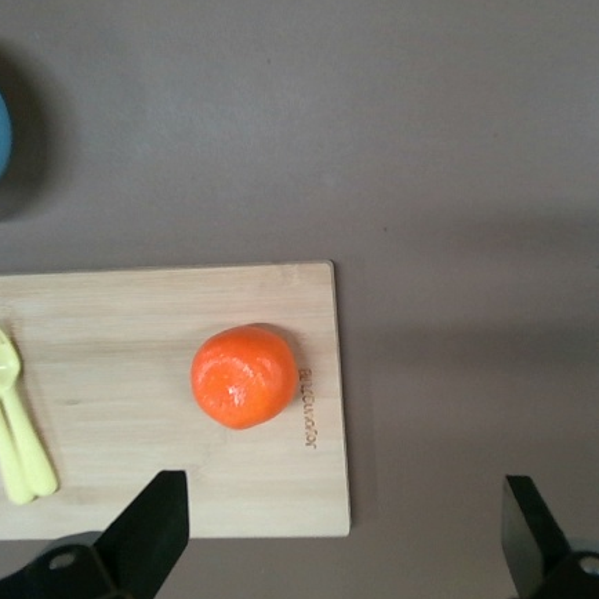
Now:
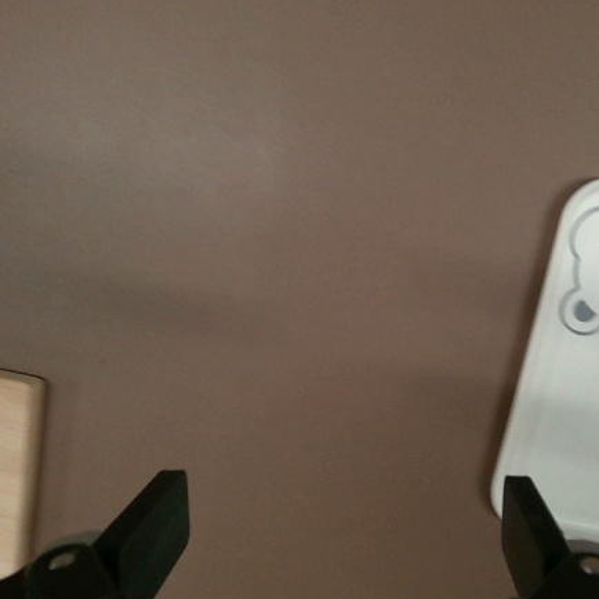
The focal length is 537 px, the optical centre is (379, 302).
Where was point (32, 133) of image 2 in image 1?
[280, 15]
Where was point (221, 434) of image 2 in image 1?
[511, 272]
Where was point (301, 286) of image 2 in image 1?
[568, 103]
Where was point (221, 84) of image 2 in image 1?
out of view
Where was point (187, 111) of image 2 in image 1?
out of view
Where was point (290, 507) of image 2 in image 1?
[587, 329]
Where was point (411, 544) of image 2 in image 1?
out of view
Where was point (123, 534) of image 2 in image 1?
on the gripper
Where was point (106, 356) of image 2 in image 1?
[389, 222]
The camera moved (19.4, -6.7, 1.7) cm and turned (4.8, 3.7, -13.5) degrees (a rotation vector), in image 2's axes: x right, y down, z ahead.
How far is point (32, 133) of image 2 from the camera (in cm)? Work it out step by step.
Same point in image 1: (280, 15)
Lens distortion: small
Without the rotation = (280, 15) rotated by (-4.8, -3.7, 13.5) degrees = (312, 49)
Parallax in x = 312 - 32 = 280 px
Pixels from centre = 312 - 379 = -67 px
Depth = (focal length * move right - pixels from centre * move ahead) / parallax = (537 * 19.4 - (-67) * 1.7) / 280 = (10417.8 - (-113.9)) / 280 = 10531.7 / 280 = 37.6 cm
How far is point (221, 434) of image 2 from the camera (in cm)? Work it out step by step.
Same point in image 1: (511, 272)
Lens distortion: small
Without the rotation = (511, 272) rotated by (-4.8, -3.7, 13.5) degrees = (473, 344)
Parallax in x = 473 - 221 = 252 px
Pixels from centre = 473 - 379 = 94 px
Depth = (focal length * move right - pixels from centre * move ahead) / parallax = (537 * 19.4 - 94 * 1.7) / 252 = (10417.8 - 159.8) / 252 = 10258 / 252 = 40.7 cm
